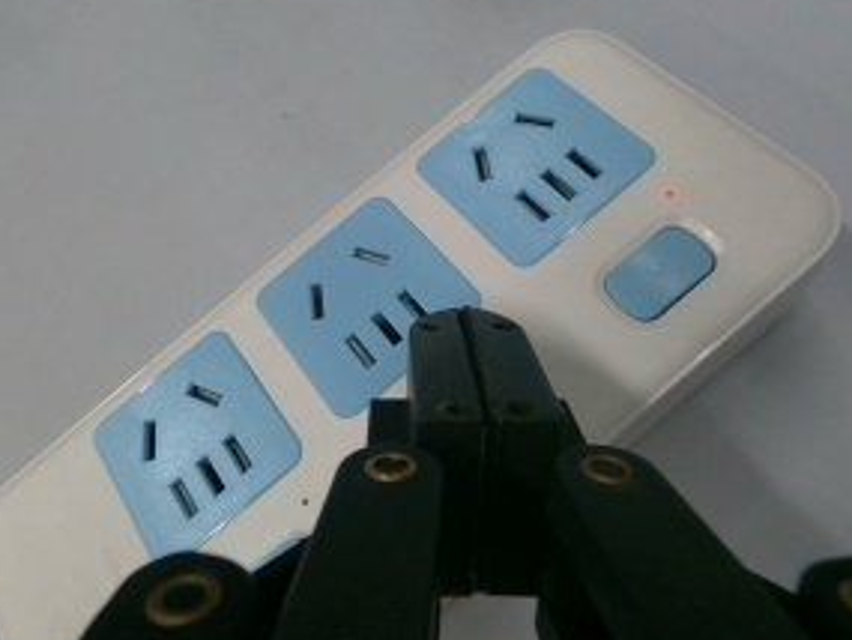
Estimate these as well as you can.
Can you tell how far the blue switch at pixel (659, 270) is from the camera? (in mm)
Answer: roughly 111 mm
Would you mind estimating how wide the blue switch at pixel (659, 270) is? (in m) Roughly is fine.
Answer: roughly 0.01 m
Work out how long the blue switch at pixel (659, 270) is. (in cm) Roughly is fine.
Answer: roughly 2 cm
